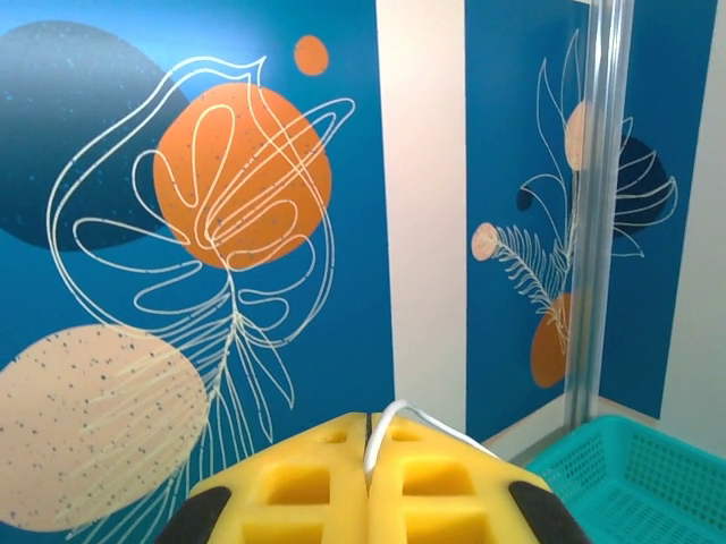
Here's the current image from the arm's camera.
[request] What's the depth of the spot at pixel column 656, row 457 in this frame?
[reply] ~685mm
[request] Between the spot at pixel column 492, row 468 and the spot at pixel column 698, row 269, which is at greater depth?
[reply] The spot at pixel column 698, row 269
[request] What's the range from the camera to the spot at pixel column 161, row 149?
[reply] ~349mm
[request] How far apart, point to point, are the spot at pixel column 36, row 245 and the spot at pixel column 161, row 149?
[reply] ~113mm
